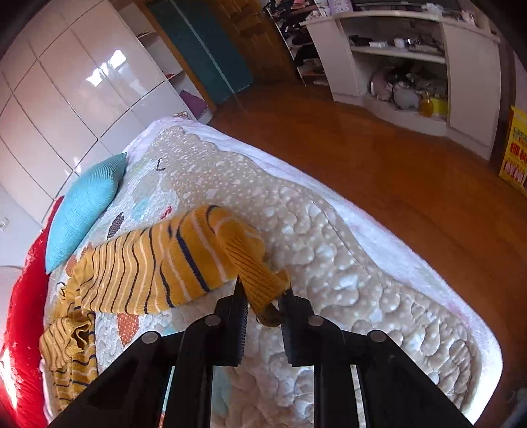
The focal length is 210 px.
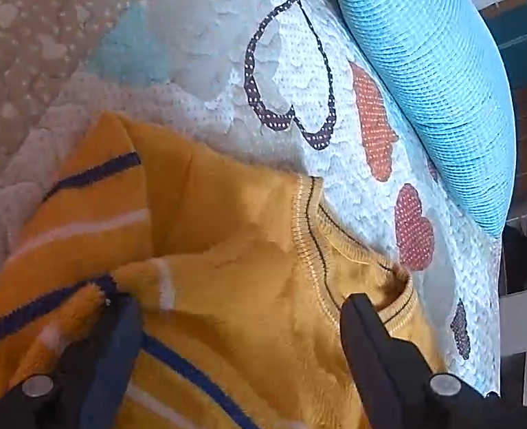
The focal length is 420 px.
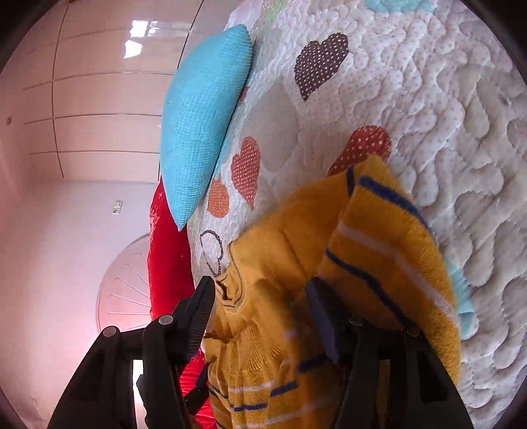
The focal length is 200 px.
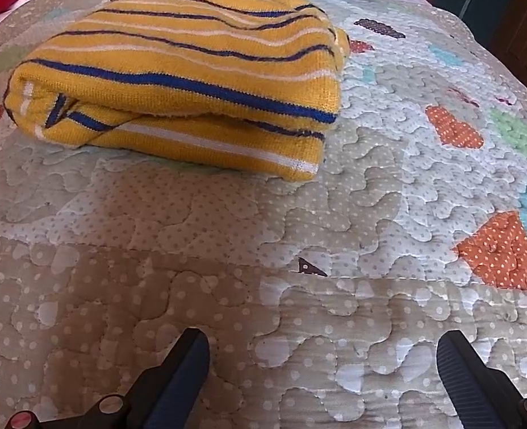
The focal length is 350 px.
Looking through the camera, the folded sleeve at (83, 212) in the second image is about 14 centimetres away.
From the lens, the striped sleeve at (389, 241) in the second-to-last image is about 7 centimetres away.
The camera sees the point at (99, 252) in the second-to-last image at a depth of 138 centimetres.
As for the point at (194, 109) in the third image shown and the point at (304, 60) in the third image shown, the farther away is the point at (194, 109) in the third image shown.
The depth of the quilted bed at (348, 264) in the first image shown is 13 centimetres.
